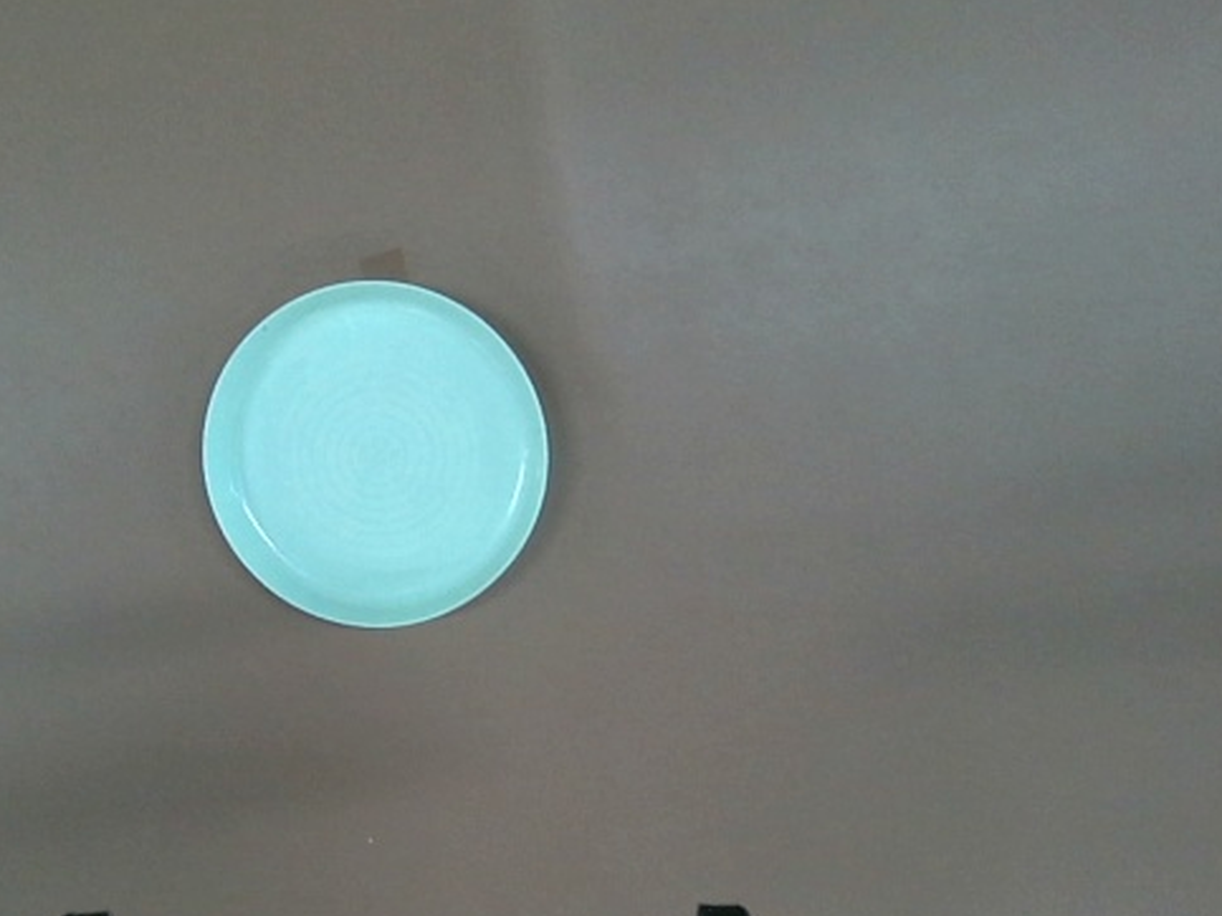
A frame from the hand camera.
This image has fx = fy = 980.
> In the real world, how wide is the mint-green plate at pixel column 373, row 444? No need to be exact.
I'd put it at 19 cm.
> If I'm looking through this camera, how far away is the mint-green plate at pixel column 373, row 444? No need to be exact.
Approximately 54 cm.
